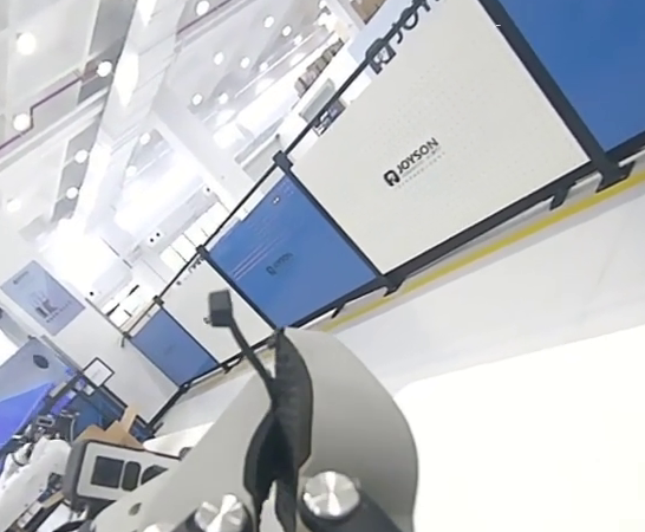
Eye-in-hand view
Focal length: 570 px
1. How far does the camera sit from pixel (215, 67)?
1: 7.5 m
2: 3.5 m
1: 7.5 m
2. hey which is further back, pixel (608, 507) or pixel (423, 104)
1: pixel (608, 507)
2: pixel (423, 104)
2: pixel (423, 104)
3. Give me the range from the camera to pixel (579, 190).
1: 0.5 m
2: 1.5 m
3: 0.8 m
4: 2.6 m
4: 2.6 m
